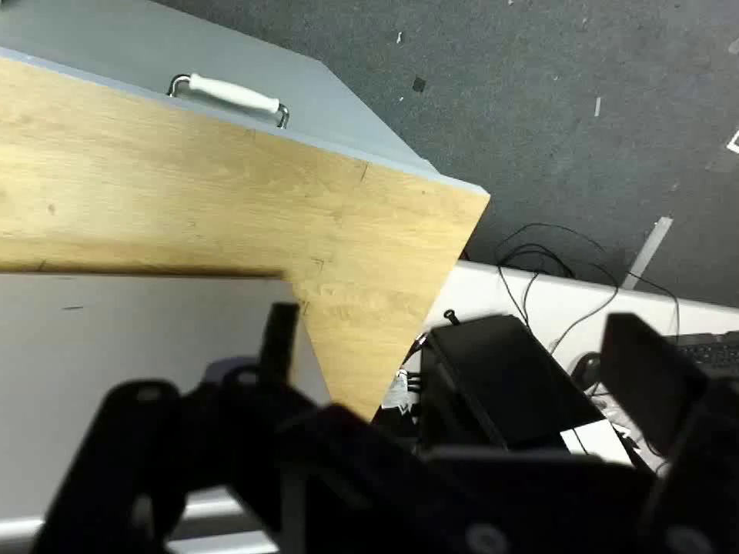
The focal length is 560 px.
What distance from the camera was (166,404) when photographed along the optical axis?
0.103 meters

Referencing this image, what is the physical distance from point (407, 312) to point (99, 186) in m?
0.327

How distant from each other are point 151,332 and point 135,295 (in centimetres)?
5.2

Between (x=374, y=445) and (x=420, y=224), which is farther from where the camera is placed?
(x=420, y=224)

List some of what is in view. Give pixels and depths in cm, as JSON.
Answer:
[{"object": "black computer tower", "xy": [506, 377], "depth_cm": 72.3}]

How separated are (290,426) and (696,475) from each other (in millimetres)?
61

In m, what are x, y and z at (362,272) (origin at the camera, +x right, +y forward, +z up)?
(-0.007, 0.569, 0.004)

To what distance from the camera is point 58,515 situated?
3.01 inches

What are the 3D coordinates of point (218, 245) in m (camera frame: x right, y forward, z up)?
(-0.138, 0.507, 0.028)

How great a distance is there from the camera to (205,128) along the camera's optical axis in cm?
45.5

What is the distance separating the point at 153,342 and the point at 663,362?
35.3 cm

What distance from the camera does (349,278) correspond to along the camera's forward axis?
1.861ft

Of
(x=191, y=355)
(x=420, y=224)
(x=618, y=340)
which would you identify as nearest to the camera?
(x=618, y=340)

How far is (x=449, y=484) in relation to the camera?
0.259 ft

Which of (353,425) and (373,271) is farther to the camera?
(373,271)

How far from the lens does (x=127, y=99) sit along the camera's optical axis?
42.5 centimetres

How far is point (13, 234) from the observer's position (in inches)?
17.50

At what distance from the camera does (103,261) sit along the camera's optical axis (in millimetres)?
479
